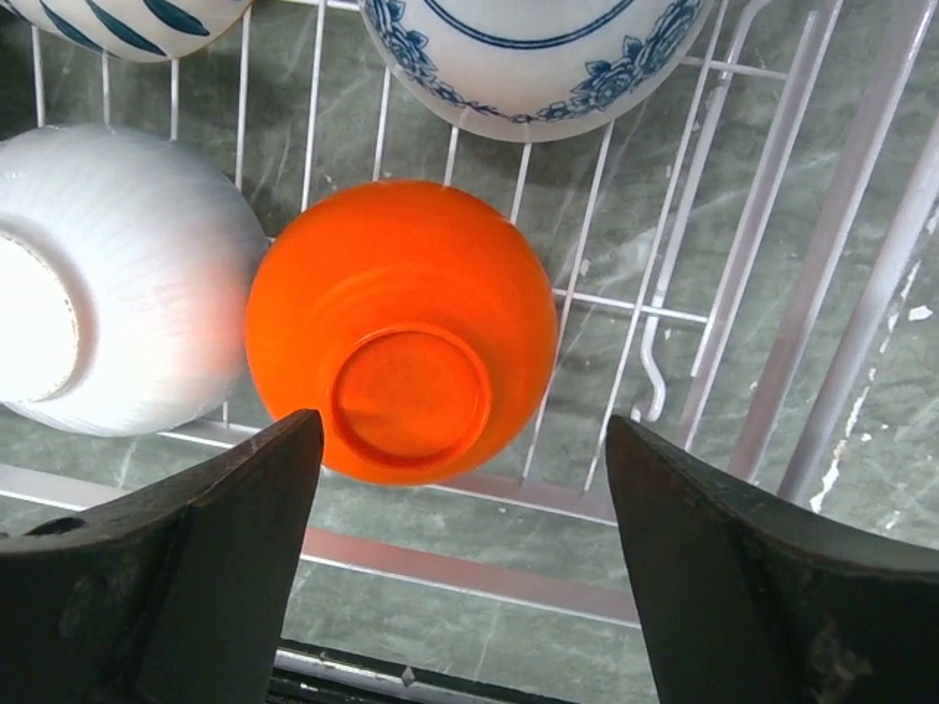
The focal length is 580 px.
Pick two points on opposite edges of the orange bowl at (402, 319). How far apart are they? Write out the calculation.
Real span ≈ 9.9 cm
Opposite edges: (287, 227), (517, 432)
Span in the image = √((517 − 287)² + (432 − 227)²) = 308 px
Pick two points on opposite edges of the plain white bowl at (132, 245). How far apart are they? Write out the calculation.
Real span ≈ 10.3 cm
Opposite edges: (133, 131), (133, 433)
Span in the image = 433 − 131 = 302 px
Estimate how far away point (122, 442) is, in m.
0.311
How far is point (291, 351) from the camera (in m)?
0.176
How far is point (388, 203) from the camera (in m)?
0.178
